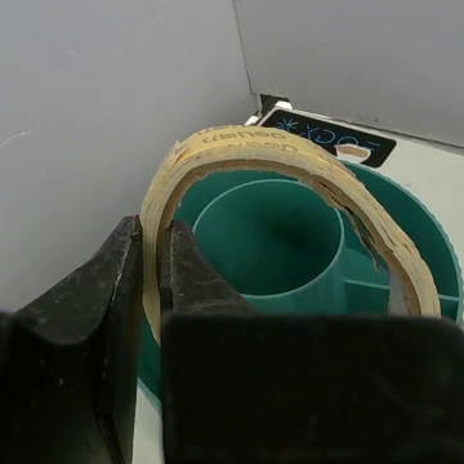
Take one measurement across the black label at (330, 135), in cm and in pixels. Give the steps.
True size ≈ 10.8 cm
Endpoints: (270, 116), (389, 155)
Apparent size = √((389 - 270)² + (155 - 116)²) = 125 px
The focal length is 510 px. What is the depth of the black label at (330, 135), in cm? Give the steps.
Depth = focal length × true size / apparent size = 510 × 10.8 / 125 = 44.1 cm
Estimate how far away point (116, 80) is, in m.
0.369
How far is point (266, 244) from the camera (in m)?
0.246
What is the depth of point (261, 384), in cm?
3.2
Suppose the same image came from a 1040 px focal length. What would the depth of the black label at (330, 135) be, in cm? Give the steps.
Depth = focal length × true size / apparent size = 1040 × 10.8 / 125 = 89.9 cm
